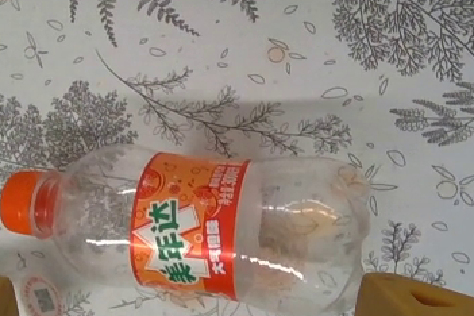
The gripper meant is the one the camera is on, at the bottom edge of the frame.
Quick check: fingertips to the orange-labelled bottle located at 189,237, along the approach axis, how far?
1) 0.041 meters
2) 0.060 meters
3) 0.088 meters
3
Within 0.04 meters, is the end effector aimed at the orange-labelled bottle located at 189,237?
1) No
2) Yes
1
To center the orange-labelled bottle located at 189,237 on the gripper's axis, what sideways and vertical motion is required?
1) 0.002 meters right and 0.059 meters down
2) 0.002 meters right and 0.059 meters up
1
